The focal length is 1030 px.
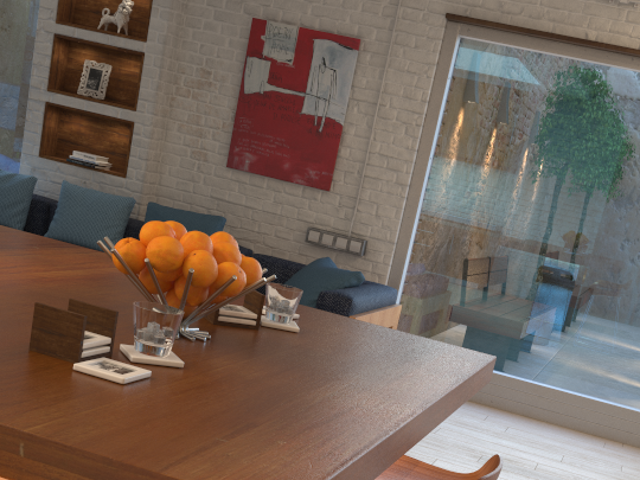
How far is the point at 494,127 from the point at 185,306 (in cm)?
494

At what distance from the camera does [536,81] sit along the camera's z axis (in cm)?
674

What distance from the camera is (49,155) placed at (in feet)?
25.0

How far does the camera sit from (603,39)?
21.4 feet

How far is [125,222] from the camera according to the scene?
695 centimetres

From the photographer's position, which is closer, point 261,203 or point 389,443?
point 389,443

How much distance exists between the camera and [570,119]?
21.9ft

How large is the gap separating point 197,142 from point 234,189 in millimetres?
401

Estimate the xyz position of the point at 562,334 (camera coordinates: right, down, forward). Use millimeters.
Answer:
(1569, 602, 6679)

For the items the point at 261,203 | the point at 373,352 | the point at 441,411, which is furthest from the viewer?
the point at 261,203

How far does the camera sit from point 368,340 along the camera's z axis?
2.61m

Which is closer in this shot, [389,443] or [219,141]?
[389,443]

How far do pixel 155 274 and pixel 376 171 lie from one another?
496 cm

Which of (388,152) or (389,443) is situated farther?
(388,152)

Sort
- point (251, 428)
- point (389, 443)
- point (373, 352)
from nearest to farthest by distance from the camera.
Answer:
point (251, 428)
point (389, 443)
point (373, 352)

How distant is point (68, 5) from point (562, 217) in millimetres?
3619

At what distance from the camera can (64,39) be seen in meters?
7.58

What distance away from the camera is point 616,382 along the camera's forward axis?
657cm

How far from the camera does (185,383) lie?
5.77 feet

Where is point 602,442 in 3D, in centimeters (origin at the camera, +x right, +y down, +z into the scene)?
(179, 126, 639)

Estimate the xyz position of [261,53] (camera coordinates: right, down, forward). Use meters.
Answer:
(-0.38, -1.17, 7.17)

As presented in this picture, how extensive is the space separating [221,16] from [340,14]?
32.4 inches

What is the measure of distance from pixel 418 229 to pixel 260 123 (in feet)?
4.14
